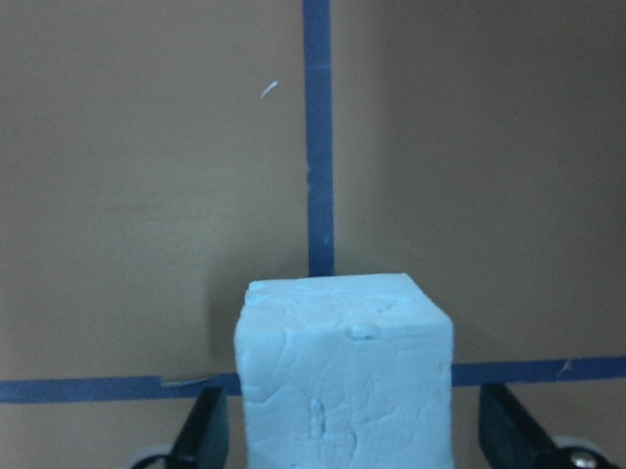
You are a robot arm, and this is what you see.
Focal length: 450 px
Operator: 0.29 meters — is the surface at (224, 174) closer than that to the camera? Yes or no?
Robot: yes
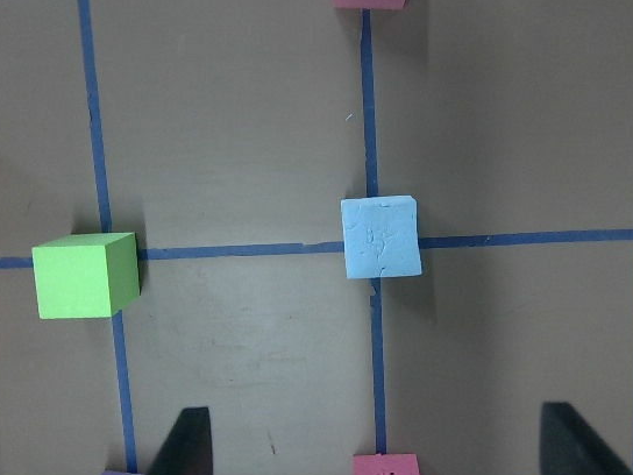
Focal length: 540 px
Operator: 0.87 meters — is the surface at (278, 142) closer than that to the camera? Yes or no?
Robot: yes
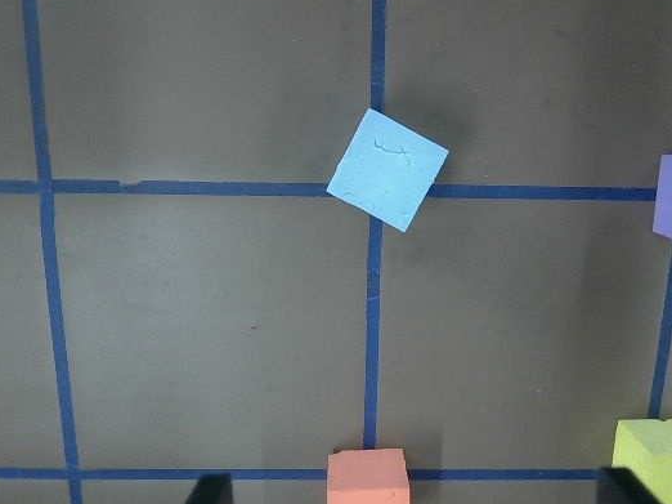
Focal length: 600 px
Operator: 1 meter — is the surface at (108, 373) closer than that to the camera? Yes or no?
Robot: yes
